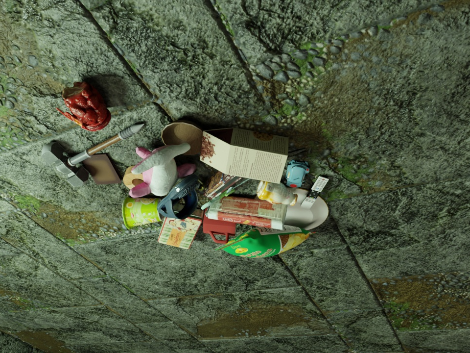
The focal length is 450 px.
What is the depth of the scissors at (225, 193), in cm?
122.2
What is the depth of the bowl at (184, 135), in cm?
112.1
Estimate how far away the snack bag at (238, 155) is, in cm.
110.6
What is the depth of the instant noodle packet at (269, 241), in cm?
135.5
